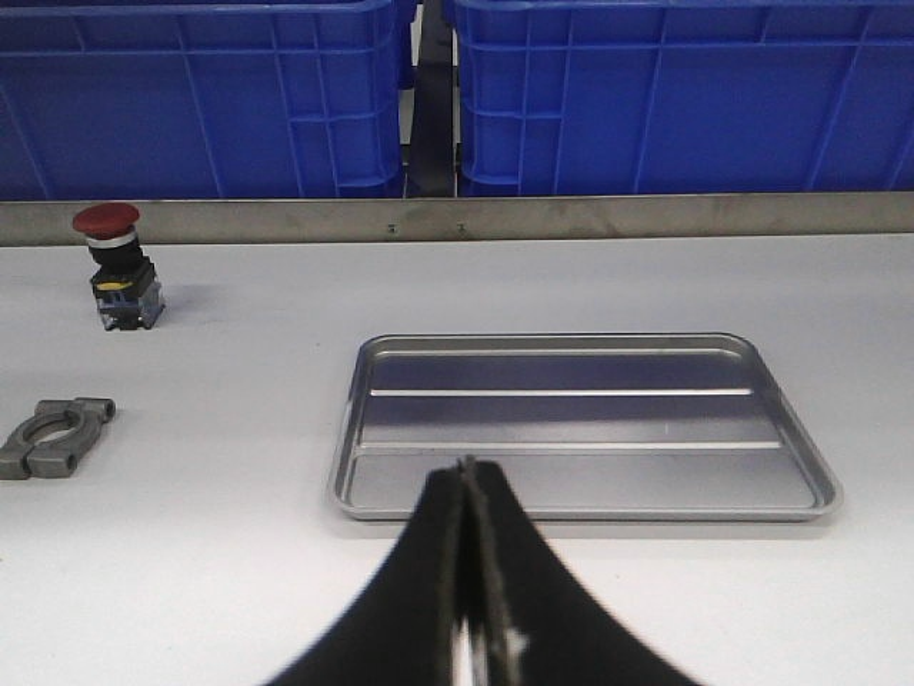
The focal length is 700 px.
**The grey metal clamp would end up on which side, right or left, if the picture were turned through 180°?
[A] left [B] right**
[B] right

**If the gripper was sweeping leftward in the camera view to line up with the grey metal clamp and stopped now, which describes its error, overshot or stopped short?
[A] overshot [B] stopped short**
[B] stopped short

